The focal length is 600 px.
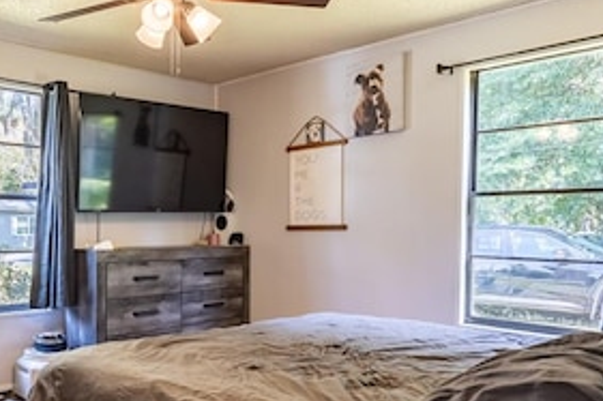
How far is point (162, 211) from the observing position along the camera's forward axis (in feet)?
15.7

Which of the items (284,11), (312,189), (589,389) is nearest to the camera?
(589,389)

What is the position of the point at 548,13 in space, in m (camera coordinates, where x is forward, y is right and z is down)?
(3.93, 1.31, -1.04)

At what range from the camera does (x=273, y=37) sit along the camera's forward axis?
4216mm

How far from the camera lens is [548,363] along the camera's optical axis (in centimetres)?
145

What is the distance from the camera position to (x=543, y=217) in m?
3.98

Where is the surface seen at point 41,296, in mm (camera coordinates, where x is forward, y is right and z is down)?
(3895, -1836, 685)

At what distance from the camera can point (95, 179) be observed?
431 centimetres

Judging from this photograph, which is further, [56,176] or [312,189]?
[312,189]

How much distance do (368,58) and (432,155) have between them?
867 mm

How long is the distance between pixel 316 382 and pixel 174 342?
75cm

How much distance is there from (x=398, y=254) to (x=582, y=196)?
1.09 metres

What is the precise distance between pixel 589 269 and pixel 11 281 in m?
3.63

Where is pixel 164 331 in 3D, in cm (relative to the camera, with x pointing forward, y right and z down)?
(441, -106, 101)

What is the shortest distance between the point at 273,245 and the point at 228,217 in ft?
1.83

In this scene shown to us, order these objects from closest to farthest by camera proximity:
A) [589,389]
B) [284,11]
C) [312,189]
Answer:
1. [589,389]
2. [284,11]
3. [312,189]

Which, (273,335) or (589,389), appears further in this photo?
(273,335)

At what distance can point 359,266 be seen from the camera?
453 cm

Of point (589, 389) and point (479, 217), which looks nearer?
point (589, 389)

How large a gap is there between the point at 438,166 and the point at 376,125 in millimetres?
532

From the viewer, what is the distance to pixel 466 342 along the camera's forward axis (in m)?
2.88

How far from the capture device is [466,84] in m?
4.19

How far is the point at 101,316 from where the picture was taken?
3.97m
